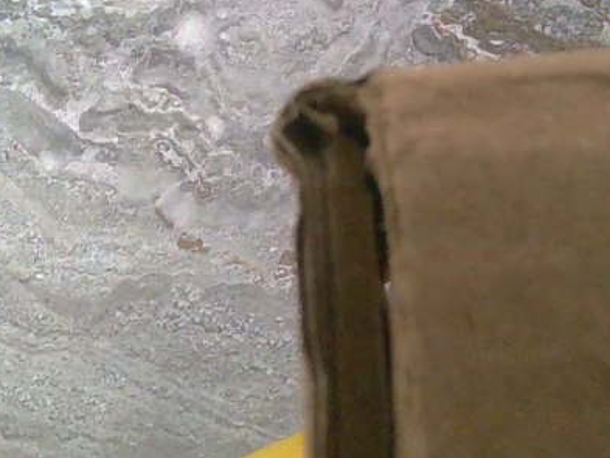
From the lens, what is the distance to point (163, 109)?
0.763 feet

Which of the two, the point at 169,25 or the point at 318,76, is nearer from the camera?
the point at 318,76

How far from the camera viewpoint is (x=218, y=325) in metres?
0.19

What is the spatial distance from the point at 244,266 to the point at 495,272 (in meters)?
0.15

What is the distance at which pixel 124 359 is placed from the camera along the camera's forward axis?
0.641 ft

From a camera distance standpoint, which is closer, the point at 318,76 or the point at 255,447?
the point at 255,447

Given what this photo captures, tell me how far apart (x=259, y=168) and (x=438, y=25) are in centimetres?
8.6

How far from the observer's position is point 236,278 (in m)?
0.20

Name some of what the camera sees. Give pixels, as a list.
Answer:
- folded cardboard wall (343, 354)

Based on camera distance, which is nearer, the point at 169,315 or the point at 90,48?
the point at 169,315

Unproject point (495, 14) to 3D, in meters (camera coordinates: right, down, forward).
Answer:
(0.071, -0.080, 0.218)

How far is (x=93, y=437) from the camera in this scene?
0.19m

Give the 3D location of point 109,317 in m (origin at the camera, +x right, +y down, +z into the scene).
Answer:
(-0.061, 0.028, 0.202)

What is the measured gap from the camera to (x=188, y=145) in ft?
0.73

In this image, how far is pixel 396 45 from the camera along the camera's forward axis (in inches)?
8.74

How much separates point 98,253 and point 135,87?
6.8 centimetres

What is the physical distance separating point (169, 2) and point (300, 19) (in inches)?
2.25

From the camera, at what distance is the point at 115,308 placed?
0.20 m
